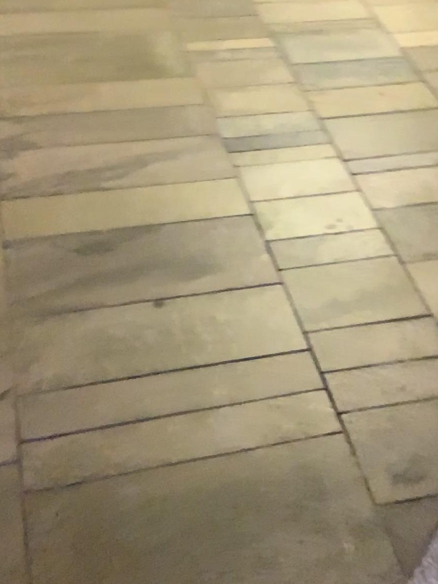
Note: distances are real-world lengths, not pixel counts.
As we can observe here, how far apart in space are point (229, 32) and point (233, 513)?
5.84ft

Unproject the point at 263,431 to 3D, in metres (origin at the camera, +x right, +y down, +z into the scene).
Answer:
(0.09, 0.27, 1.54)

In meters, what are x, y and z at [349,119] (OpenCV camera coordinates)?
(0.39, -0.51, 2.34)

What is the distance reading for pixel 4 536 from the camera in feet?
4.47

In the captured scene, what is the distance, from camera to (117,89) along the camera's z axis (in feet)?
7.80

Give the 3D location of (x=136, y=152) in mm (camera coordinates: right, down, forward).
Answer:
(-222, -373, 2158)

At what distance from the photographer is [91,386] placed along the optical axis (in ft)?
5.23

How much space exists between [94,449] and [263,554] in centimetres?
36

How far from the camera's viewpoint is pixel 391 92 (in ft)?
8.07

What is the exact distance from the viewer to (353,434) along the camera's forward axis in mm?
1544

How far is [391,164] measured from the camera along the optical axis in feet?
7.18

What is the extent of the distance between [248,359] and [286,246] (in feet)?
1.21

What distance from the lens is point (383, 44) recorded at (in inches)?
106

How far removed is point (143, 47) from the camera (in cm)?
257

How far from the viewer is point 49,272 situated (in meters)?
1.81

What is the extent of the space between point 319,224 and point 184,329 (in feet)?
1.62
